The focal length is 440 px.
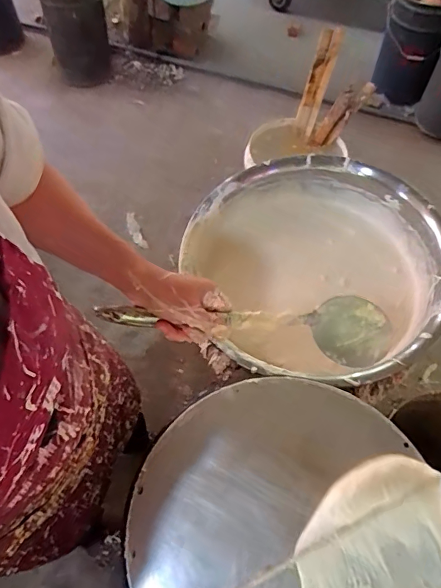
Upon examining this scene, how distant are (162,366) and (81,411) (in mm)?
988

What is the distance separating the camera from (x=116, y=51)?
2.43 m

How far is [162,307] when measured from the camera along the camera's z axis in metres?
0.47

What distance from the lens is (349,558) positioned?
497mm

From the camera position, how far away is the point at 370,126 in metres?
2.14

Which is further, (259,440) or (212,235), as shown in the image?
(212,235)

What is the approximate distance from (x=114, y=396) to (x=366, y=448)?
1.332 feet

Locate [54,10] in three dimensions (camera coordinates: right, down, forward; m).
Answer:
(-0.754, -1.276, 2.099)

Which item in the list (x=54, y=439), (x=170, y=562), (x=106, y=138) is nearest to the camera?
(x=54, y=439)

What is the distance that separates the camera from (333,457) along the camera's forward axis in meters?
0.56

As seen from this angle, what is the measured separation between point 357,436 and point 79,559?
98.3 centimetres

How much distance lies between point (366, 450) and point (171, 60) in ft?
7.61

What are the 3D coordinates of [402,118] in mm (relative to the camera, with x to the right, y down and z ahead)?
(865, -827, 2196)

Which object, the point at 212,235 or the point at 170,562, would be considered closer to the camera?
the point at 170,562

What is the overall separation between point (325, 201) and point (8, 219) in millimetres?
832

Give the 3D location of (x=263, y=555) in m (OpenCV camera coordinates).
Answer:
(0.051, 0.306, 0.497)

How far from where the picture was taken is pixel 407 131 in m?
2.09

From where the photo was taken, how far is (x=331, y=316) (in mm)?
548

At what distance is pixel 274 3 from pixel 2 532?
2.82m

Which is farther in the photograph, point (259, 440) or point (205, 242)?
point (205, 242)

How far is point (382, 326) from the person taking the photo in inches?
20.79

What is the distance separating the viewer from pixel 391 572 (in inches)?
19.48

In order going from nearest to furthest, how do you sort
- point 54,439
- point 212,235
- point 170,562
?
point 54,439
point 170,562
point 212,235
